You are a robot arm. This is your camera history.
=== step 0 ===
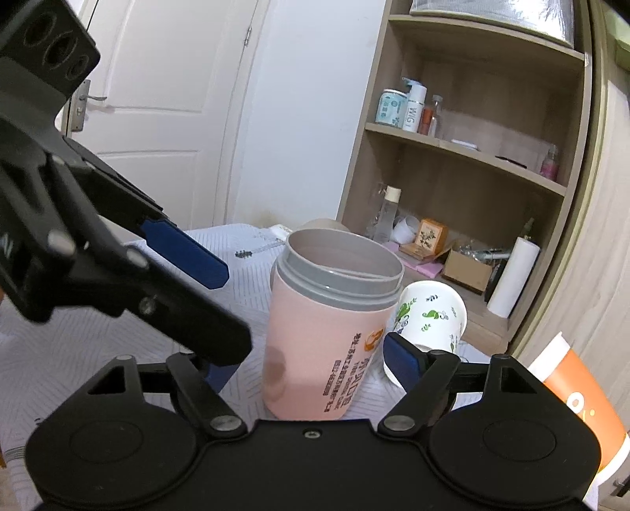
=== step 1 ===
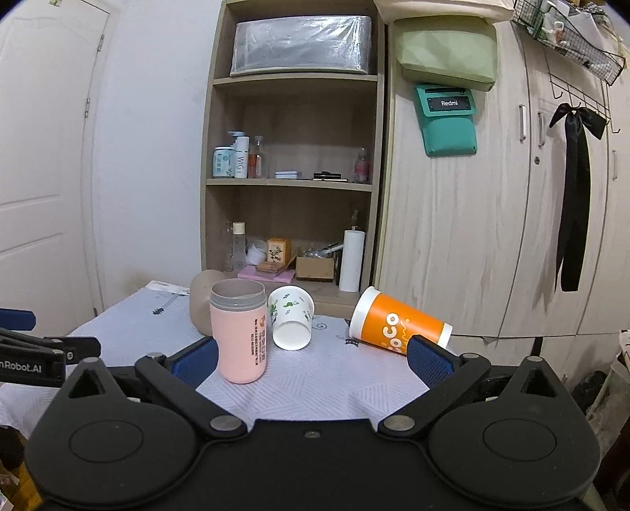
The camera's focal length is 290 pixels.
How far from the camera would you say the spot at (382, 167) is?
27.5 in
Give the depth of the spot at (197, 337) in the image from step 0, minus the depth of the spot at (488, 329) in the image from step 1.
-24.6 in
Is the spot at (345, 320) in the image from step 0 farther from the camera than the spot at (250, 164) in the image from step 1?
no
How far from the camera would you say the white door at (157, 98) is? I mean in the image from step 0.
36.6 in
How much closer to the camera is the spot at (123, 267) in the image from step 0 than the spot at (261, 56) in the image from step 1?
22.2 in
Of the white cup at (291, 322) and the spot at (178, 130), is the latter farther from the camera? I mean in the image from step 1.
yes
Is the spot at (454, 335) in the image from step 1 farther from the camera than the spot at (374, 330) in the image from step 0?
yes
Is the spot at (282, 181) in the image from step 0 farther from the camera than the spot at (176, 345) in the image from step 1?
yes
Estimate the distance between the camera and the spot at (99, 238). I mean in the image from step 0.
2.3 in
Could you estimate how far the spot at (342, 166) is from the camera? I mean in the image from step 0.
41.8 in
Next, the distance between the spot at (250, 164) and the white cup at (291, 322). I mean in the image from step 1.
23.6 in
